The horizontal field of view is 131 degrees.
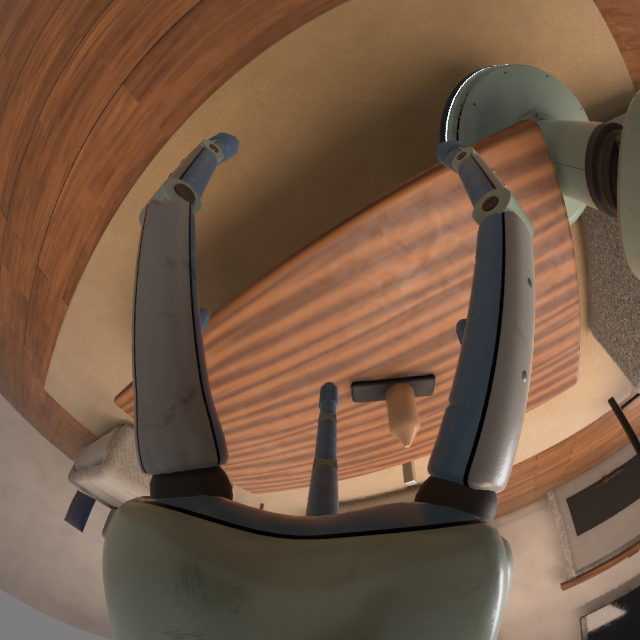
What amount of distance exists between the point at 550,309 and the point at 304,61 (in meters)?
0.858

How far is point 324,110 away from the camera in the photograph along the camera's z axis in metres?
0.617

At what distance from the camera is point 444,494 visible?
0.113ft

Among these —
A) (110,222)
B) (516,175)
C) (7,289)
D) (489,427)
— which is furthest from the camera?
(7,289)

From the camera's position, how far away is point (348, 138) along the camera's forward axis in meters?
0.660

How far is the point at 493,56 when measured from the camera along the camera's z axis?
439mm

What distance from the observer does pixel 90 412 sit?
1712 millimetres

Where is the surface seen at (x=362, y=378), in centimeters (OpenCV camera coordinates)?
(8.8, 12.1, 56.5)

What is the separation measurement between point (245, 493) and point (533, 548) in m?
3.878

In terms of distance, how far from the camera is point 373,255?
1.363ft

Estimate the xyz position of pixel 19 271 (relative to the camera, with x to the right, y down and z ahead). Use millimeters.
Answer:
(-1839, -297, 980)

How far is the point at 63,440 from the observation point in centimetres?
250.6

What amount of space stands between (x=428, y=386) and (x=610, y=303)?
2.968ft

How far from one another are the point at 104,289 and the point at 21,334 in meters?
1.452

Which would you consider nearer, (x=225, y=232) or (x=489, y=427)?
(x=489, y=427)

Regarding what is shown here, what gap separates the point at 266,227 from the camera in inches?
32.58

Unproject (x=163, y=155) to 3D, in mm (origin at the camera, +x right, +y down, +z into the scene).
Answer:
(-501, -527, 692)

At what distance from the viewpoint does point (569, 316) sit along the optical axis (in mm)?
438

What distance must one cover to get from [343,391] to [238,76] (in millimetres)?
890

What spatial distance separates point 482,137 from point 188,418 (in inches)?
25.25

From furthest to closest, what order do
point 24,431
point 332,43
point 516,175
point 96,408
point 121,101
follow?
point 24,431
point 96,408
point 121,101
point 332,43
point 516,175

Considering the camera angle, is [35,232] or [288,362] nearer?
[288,362]

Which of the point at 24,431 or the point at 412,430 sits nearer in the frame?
the point at 412,430
